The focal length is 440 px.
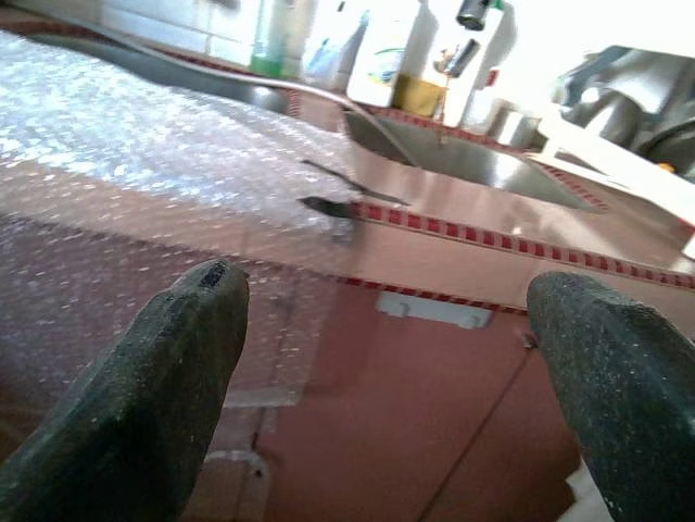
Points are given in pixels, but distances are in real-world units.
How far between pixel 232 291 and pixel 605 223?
607mm

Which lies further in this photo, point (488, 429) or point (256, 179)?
point (488, 429)

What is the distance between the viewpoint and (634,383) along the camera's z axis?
2.58 inches

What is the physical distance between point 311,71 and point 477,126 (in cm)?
35.3

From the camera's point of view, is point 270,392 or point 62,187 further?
point 270,392

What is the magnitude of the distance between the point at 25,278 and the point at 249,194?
0.23 metres

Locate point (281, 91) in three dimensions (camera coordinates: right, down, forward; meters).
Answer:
(-0.111, -0.289, 0.772)

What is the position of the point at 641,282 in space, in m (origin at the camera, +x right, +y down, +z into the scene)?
(0.319, 0.030, 0.461)

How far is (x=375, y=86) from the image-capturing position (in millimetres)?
818

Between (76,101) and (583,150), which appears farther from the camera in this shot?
(583,150)

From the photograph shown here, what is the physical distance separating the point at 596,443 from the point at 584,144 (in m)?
0.78

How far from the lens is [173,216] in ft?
1.16

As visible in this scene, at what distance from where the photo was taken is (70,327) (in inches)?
17.38

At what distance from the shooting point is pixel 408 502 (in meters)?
0.79

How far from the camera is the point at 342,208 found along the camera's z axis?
37.0 centimetres

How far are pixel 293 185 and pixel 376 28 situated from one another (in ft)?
1.76

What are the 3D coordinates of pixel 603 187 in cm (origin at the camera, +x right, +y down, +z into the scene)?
(45.9, -11.8, 76.2)

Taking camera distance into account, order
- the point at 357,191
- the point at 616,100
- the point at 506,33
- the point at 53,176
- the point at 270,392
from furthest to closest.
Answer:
the point at 506,33, the point at 616,100, the point at 270,392, the point at 357,191, the point at 53,176

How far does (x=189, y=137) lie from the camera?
0.37 meters

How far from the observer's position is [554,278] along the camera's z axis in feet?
0.31

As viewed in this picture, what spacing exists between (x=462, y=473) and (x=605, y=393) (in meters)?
0.78

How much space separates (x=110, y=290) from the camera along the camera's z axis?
0.41 meters

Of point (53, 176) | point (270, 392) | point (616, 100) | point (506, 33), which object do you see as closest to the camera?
point (53, 176)
